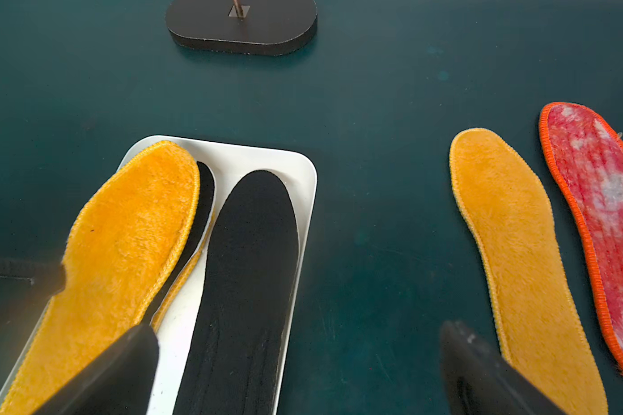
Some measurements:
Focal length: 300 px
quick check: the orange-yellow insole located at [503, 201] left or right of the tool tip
right
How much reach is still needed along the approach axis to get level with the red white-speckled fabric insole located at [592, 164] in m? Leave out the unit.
0.207
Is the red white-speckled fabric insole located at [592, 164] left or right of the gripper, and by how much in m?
right: 0.293
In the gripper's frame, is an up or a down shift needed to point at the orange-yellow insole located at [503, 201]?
down
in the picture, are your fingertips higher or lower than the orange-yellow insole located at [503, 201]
lower
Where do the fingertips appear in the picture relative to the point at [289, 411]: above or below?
above
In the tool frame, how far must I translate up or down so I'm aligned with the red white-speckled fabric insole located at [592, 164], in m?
down: 0.034
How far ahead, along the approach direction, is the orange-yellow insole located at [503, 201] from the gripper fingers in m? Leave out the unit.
0.181
